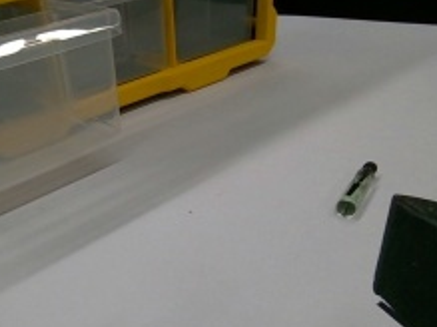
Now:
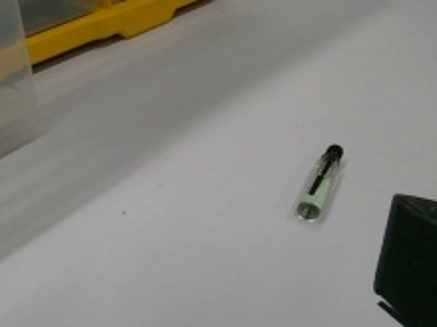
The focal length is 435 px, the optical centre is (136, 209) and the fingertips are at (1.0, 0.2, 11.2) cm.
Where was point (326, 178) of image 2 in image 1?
[362, 185]
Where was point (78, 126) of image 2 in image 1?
[151, 154]
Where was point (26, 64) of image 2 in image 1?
[116, 106]
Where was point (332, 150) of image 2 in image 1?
[367, 166]
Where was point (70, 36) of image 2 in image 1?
[143, 88]
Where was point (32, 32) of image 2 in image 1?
[119, 82]
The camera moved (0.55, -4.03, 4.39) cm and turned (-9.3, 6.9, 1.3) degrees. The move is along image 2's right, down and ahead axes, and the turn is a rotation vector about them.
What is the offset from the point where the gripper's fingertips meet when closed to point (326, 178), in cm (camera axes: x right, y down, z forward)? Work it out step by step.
Match in image 1: (362, 185)
Lens distortion: small
Corrected for the turn = (362, 185) rotated by (9.3, -6.9, -1.3) degrees = (302, 112)
Parallax in y = 112 − 178 = -66 px
Pixels from centre = 112 − 209 = -97 px
Depth = (focal length × move down − pixels from centre × move ahead) / parallax = (435 × (-4.03) − (-97) × 4.39) / (-66) = (-1753.05 − (-425.83)) / (-66) = -1327.22 / (-66) = 20.1 cm
Right of the camera = (x − centre x) × depth / focal length = (326 − 136) × 20.1 / 435 = 8.8 cm
Down from the camera = (y − centre y) × depth / focal length = (178 − 209) × 20.1 / 435 = -1.4 cm
From the fingertips = (right, down, depth) − fingertips = (8.8, -1.4, 20.1) − (1.0, 0.2, 11.2) = (7.8, -1.6, 8.9) cm
Would closing now pinch that exact spot? no
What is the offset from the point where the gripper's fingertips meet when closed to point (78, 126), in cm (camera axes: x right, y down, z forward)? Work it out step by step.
Match in image 1: (151, 154)
Lens distortion: small
Corrected for the turn = (151, 154) rotated by (9.3, -6.9, -1.3) degrees = (96, 80)
Parallax in y = 80 − 126 = -46 px
Pixels from centre = 80 − 209 = -129 px
Depth = (focal length × move down − pixels from centre × move ahead) / parallax = (435 × (-4.03) − (-129) × 4.39) / (-46) = (-1753.05 − (-566.31)) / (-46) = -1186.74 / (-46) = 25.8 cm
Right of the camera = (x − centre x) × depth / focal length = (78 − 136) × 25.8 / 435 = -3.4 cm
Down from the camera = (y − centre y) × depth / focal length = (126 − 209) × 25.8 / 435 = -4.9 cm
From the fingertips = (right, down, depth) − fingertips = (-3.4, -4.9, 25.8) − (1.0, 0.2, 11.2) = (-4.4, -5.1, 14.6) cm
Would closing now pinch that exact spot? no
